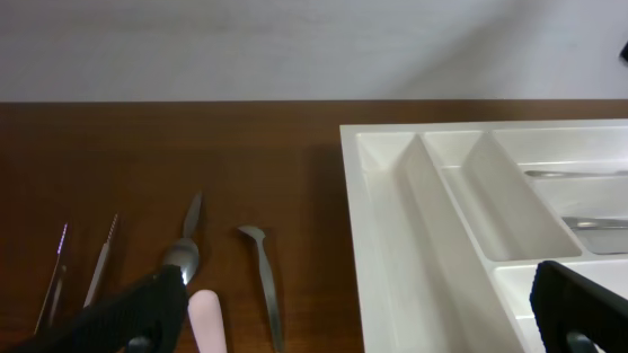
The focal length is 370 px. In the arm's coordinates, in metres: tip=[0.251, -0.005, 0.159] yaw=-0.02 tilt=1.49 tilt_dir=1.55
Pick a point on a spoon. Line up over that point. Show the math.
Spoon: pixel (182, 254)
Spot straight below the gripper: below the image
Error right in the image ≈ -0.146 m
Error up in the image ≈ 0.155 m
Image right, in the arm's axes = (cos(yaw), sin(yaw)) = (cos(-0.02), sin(-0.02)) = (1.000, -0.020)
Image up, in the arm's axes = (-sin(yaw), cos(yaw)) = (0.020, 1.000)
Move = error right * image right + error up * image up = -0.146 * (1.000, -0.020) + 0.155 * (0.020, 1.000) = (-0.143, 0.158) m
Target = tip + move = (0.251, -0.005) + (-0.143, 0.158) = (0.108, 0.153) m
Length of the move = sqrt((-0.143)^2 + 0.158^2) = 0.213 m
Lined up before moving (within 0.02 m)? 0.213 >= 0.02, so no
